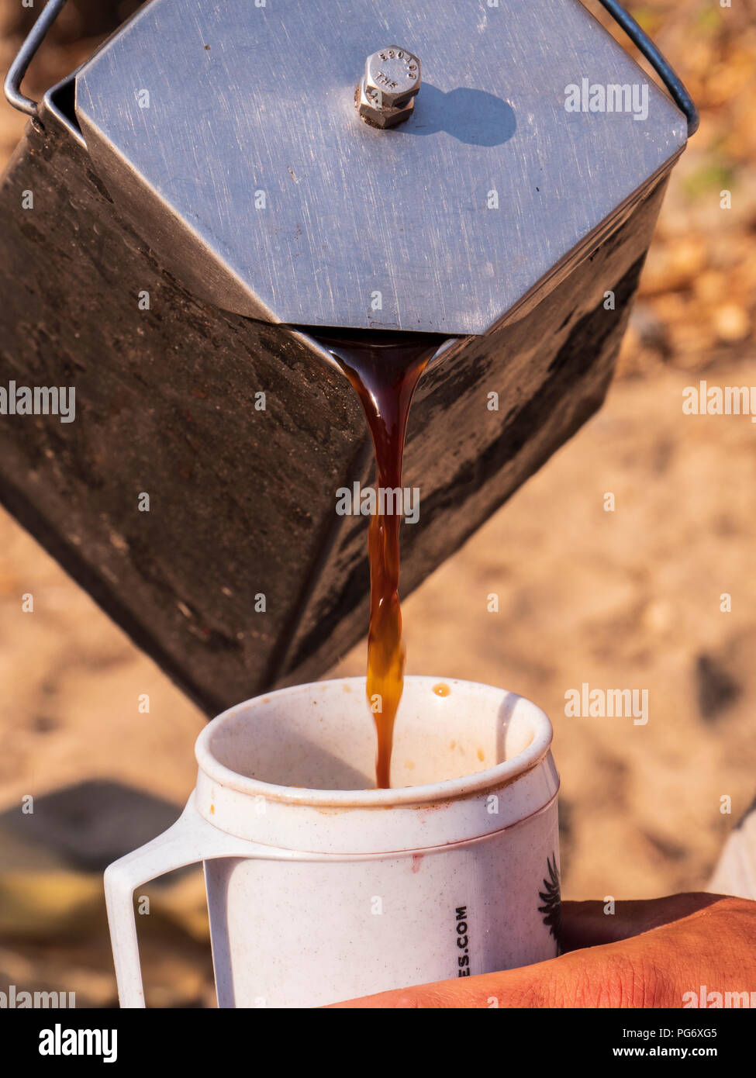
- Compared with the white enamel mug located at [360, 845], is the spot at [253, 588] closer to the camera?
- No
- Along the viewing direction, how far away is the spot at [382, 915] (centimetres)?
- 37 cm
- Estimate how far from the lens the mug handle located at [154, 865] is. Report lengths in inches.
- 15 in
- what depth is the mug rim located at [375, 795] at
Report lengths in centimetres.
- 37 cm
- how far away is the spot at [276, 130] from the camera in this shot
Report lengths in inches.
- 16 in
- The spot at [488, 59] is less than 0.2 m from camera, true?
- No
